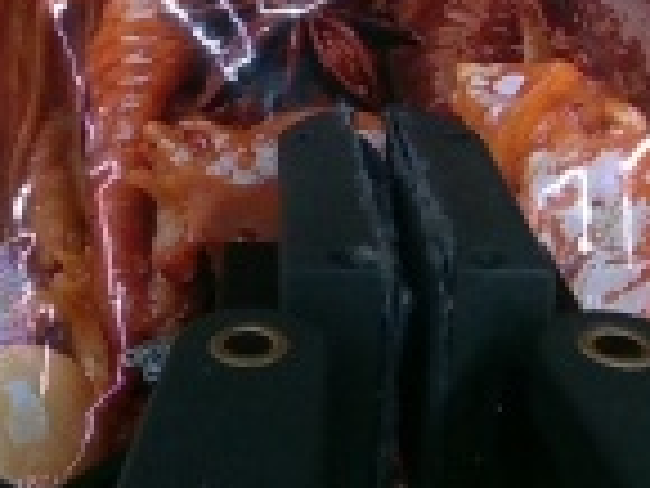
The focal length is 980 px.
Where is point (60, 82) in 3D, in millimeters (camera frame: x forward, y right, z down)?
(112, -31, -19)

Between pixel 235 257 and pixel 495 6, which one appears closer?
pixel 235 257

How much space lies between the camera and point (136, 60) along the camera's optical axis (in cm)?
11.0

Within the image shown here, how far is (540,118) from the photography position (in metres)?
0.11

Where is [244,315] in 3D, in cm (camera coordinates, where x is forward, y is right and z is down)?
(7.3, -0.6, 0.5)

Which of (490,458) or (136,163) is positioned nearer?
(490,458)

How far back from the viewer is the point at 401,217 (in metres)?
0.09

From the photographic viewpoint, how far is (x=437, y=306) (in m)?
0.07

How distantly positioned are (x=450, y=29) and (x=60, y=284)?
0.05 meters

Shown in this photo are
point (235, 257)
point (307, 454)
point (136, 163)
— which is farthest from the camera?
point (136, 163)

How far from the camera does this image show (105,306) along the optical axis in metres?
0.11

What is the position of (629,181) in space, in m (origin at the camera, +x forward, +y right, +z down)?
(0.106, 0.033, -0.007)

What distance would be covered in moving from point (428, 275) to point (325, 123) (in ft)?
0.11

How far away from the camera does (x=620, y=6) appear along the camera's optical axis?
108 mm

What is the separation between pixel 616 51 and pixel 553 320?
0.04 m

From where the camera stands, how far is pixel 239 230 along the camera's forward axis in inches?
4.10

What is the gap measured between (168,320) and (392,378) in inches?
1.36

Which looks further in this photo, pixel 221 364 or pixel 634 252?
pixel 634 252

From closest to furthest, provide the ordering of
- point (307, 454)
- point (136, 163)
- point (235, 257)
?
point (307, 454) → point (235, 257) → point (136, 163)

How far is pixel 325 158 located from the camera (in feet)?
0.28

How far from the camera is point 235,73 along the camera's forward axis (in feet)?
0.36

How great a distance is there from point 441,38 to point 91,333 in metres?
0.05
